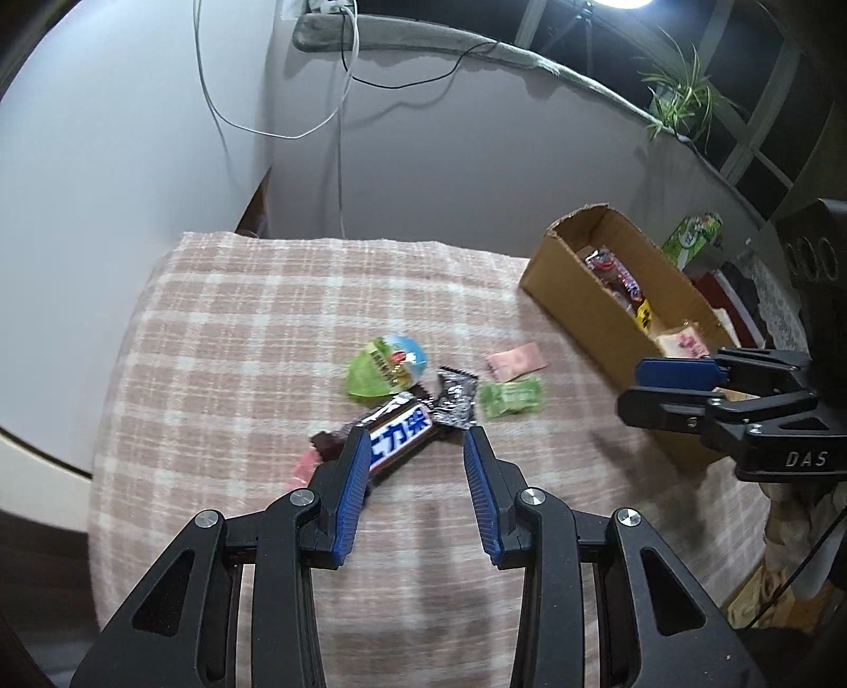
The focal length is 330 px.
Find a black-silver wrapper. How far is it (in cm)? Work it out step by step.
Location: (454, 403)
Endpoints: (438, 395), (474, 401)
Size in pixels = √((474 − 438)² + (401 − 395)²) = 36 px
True size ≈ 2.3 cm
Depth = focal length × true size / size in pixels = 330 × 2.3 / 36 = 21.1 cm
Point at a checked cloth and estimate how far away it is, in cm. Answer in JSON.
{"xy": [223, 339], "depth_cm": 19.4}
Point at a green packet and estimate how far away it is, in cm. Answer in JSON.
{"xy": [511, 398], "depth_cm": 21.2}
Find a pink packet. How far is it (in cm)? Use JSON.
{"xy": [516, 359], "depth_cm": 23.1}
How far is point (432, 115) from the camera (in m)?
0.494
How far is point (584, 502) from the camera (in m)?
0.186
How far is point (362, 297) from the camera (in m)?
0.236
